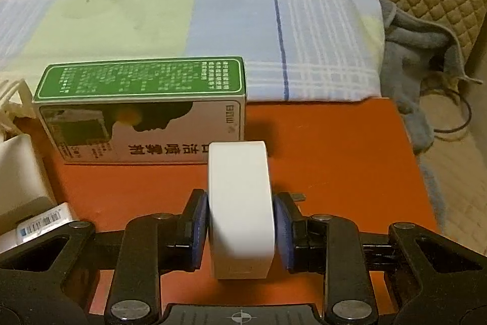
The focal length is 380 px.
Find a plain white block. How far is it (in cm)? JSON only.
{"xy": [240, 194], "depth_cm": 13.8}
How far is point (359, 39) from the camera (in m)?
0.31
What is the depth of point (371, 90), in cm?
26.9
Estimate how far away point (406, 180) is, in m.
0.22
